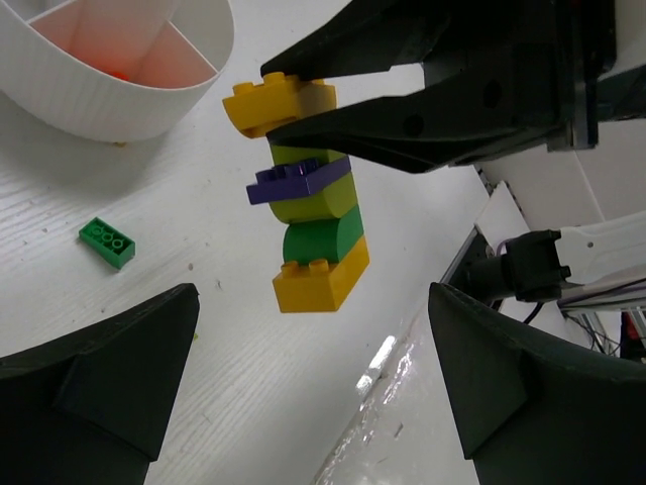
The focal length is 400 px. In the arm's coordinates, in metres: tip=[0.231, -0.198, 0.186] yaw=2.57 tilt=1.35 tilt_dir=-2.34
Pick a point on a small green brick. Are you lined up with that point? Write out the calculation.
Small green brick: at (113, 247)
Spot straight below the gripper: (152, 345)
Gap right in the picture: about -0.041 m
Gap up in the picture: about 0.058 m
Picture right, in the arm's axes = (cos(yaw), sin(yaw)) = (cos(2.57), sin(2.57)) = (-0.841, 0.541)
Picture up, in the arm's axes = (-sin(yaw), cos(yaw)) = (-0.541, -0.841)
Move = gap right * picture right + gap up * picture up = -0.041 * (-0.841, 0.541) + 0.058 * (-0.541, -0.841) = (0.003, -0.071) m
Target = tip + move = (0.231, -0.198) + (0.003, -0.071) = (0.234, -0.269) m
Length of the move = sqrt(0.003^2 + (-0.071)^2) = 0.071 m
Lined up (within 0.02 m)? 0.071 >= 0.02, so no
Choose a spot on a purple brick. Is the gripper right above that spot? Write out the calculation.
Purple brick: at (304, 179)
Spot straight below the gripper: (152, 345)
Gap right in the picture: about -0.001 m
Gap up in the picture: about 0.051 m
Picture right, in the arm's axes = (cos(yaw), sin(yaw)) = (cos(2.57), sin(2.57)) = (-0.841, 0.541)
Picture up, in the arm's axes = (-sin(yaw), cos(yaw)) = (-0.541, -0.841)
Move = gap right * picture right + gap up * picture up = -0.001 * (-0.841, 0.541) + 0.051 * (-0.541, -0.841) = (-0.027, -0.043) m
Target = tip + move = (0.231, -0.198) + (-0.027, -0.043) = (0.204, -0.241) m
Length of the move = sqrt((-0.027)^2 + (-0.043)^2) = 0.051 m
Lined up (within 0.02 m)? 0.051 >= 0.02, so no
